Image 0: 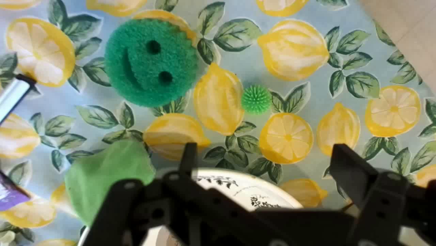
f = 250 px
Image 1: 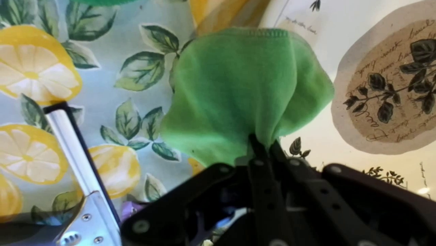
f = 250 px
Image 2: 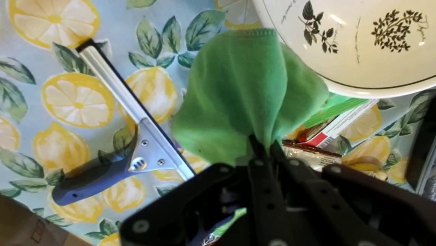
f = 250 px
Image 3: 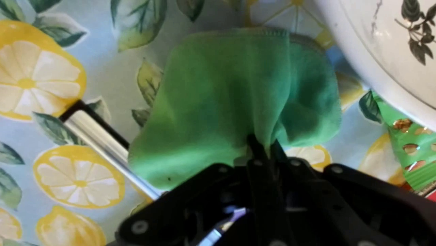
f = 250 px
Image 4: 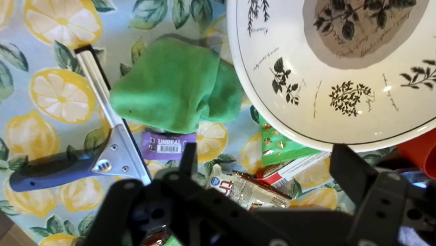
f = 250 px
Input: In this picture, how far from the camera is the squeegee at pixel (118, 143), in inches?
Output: 13.3 inches
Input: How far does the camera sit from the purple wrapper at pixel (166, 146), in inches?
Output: 13.8 inches
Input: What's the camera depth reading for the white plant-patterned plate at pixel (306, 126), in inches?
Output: 12.1 inches
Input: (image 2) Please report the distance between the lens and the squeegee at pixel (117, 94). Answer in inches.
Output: 11.1 inches
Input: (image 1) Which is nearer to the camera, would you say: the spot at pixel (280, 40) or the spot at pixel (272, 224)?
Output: the spot at pixel (272, 224)
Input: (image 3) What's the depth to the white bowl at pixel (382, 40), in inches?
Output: 5.1 inches
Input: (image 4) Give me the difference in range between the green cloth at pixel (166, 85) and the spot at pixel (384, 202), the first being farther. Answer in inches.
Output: 7.6 inches
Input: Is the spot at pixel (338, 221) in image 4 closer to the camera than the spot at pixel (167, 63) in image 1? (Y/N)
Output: Y
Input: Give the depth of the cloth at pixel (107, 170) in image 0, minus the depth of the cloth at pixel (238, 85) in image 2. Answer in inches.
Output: 4.9 inches
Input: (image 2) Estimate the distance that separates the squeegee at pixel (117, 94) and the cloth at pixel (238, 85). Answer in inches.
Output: 7.0 inches
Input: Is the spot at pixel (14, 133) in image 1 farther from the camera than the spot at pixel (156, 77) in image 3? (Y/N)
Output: Y
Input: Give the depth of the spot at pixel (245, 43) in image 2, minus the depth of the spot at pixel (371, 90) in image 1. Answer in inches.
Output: -3.2 inches
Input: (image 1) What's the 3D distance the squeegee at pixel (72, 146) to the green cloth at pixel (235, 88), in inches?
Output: 7.4 inches
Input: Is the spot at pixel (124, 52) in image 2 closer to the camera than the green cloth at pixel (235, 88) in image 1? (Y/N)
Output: N
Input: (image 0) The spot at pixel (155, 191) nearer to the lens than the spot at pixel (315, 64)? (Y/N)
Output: Y
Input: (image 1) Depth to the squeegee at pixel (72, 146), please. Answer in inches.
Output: 9.7 inches
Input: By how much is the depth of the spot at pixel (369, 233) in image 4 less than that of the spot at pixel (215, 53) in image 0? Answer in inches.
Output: 9.0 inches
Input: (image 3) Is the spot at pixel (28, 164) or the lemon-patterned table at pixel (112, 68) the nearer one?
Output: the lemon-patterned table at pixel (112, 68)
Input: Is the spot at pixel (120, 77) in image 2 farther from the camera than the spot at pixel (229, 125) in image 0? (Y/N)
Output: N
